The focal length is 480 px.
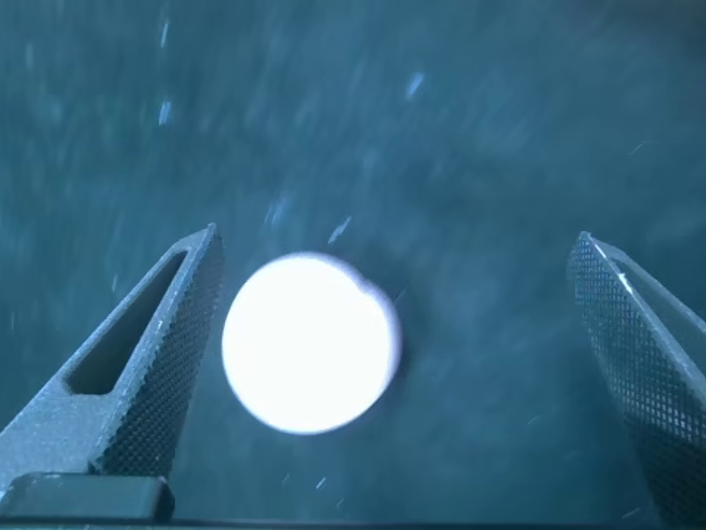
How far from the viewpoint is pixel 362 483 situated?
218 mm

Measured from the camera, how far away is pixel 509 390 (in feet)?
0.681

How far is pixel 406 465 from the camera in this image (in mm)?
215

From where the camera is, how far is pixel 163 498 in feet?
0.204

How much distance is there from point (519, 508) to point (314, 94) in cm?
20.6

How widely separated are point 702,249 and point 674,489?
0.491 ft

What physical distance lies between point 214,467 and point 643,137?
9.55 inches

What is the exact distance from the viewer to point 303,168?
21.9 centimetres

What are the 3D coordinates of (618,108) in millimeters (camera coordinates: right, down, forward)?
(112, -66, 199)

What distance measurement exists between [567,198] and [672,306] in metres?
0.115

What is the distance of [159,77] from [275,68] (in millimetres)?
57

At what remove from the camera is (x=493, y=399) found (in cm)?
20.9

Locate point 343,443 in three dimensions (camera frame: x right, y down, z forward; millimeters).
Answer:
(-4, 82, 219)

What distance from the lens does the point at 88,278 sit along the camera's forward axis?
0.235 meters

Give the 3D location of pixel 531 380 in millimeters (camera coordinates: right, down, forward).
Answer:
(78, 50, 206)

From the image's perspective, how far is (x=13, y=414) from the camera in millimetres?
241

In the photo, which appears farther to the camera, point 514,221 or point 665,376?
point 514,221

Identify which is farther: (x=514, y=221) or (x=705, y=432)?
(x=514, y=221)

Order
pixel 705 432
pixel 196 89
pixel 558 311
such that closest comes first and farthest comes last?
pixel 705 432
pixel 558 311
pixel 196 89

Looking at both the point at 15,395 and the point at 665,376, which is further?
the point at 15,395

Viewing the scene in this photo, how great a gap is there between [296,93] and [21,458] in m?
0.187

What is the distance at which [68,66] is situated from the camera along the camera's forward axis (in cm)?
23.5

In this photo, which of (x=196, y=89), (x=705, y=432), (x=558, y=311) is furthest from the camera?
(x=196, y=89)
